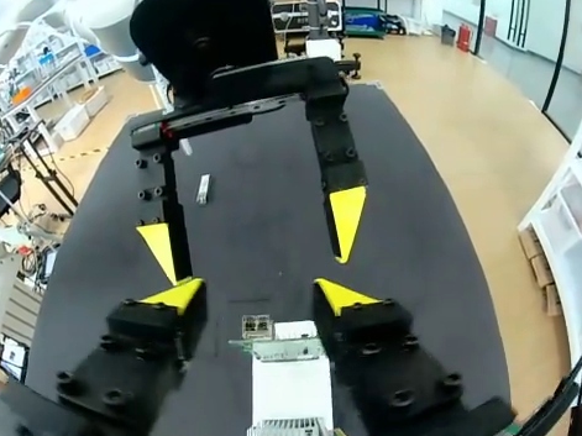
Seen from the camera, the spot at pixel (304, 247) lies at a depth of 13.0 inches.
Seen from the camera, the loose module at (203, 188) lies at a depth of 15.5 inches.
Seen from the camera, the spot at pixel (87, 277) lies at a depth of 12.2 inches.
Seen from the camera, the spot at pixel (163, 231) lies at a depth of 5.2 inches.
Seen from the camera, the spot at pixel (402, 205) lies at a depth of 14.0 inches.
